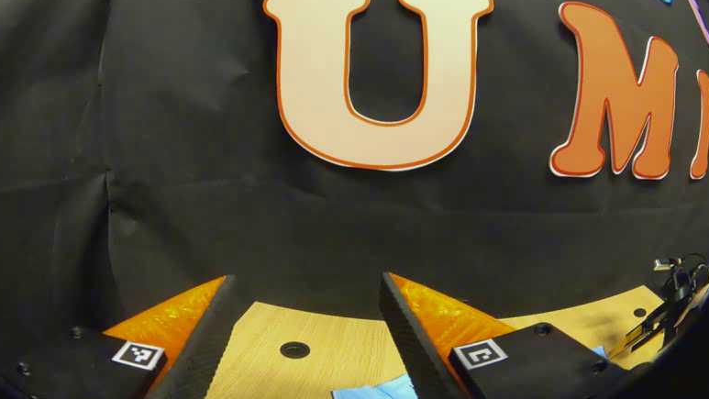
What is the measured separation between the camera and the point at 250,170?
48.7 cm

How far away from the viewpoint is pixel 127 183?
0.421 m

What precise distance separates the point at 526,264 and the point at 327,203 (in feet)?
1.301

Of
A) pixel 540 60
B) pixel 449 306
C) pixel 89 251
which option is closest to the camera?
pixel 449 306

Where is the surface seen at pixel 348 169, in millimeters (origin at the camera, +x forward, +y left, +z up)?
(443, 7, 52)

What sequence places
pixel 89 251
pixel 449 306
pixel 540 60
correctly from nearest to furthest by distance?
1. pixel 449 306
2. pixel 540 60
3. pixel 89 251

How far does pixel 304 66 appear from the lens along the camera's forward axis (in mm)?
396

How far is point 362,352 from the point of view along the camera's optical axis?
20.29 inches

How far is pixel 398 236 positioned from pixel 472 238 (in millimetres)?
125

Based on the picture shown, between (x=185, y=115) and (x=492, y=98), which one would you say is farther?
(x=185, y=115)

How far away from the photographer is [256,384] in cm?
38.5

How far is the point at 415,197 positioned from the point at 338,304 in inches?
12.70

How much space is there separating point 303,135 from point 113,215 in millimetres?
396

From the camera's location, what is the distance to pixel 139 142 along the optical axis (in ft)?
1.357

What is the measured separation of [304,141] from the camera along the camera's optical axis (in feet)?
1.437

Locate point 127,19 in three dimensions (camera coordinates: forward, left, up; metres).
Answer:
(0.336, 0.415, 0.378)

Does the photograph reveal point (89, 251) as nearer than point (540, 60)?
No

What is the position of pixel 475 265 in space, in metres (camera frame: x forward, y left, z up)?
(0.495, -0.219, -0.137)

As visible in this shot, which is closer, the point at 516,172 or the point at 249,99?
the point at 516,172

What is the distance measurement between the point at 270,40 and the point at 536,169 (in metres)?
0.484

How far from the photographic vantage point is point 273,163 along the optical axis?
47.7 centimetres

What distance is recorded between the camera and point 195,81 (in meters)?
0.429

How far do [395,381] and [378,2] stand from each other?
683 millimetres
